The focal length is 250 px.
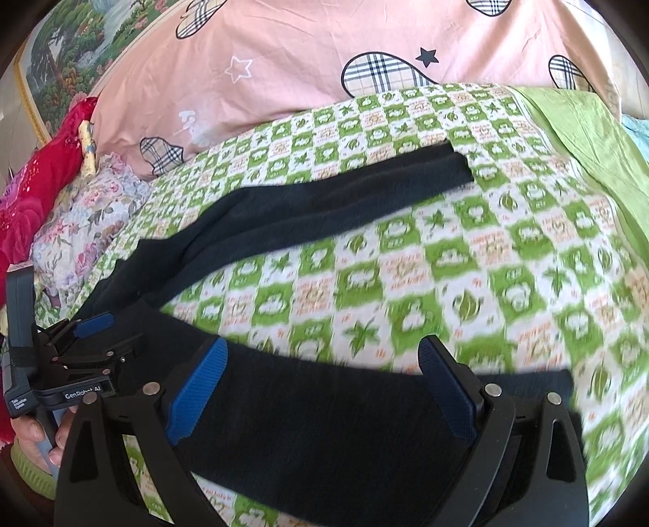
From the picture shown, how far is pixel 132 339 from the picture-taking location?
0.170 metres

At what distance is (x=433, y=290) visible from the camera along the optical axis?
17.2cm

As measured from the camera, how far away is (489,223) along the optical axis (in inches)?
7.37

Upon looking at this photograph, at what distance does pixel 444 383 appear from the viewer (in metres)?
0.081

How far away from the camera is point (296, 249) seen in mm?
268

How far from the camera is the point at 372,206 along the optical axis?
0.798ft

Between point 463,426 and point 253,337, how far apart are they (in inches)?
7.30

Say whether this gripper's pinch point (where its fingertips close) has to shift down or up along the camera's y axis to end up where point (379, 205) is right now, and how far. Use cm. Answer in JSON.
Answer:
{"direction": "up", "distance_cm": 9.9}

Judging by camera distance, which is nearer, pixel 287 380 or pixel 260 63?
pixel 287 380

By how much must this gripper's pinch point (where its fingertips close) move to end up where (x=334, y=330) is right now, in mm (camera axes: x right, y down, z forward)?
(8, 12, 57)

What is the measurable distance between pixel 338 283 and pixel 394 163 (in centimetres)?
16.8

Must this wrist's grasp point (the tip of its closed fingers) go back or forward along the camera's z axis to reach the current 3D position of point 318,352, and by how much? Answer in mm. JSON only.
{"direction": "forward", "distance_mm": 50}

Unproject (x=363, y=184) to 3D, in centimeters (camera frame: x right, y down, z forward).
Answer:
(4.6, -9.2, 26.4)

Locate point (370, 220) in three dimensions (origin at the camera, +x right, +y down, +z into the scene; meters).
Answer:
(0.050, -0.047, 0.248)

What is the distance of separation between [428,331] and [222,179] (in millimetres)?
409

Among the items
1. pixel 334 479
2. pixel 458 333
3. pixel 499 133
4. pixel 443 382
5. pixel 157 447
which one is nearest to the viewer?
pixel 157 447

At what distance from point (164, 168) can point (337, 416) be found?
2.279ft

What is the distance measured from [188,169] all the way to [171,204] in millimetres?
100

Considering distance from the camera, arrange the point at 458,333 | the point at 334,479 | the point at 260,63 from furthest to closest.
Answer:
the point at 260,63 → the point at 458,333 → the point at 334,479

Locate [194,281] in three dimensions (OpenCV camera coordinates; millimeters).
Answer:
(-159, 18, 284)

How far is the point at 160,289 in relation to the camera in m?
0.287

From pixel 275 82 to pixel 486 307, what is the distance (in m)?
0.497

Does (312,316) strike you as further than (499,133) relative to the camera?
No

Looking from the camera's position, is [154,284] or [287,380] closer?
[287,380]

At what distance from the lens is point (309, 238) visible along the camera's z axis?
0.264 meters

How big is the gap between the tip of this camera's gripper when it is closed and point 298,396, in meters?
0.057

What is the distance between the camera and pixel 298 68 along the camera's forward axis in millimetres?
361
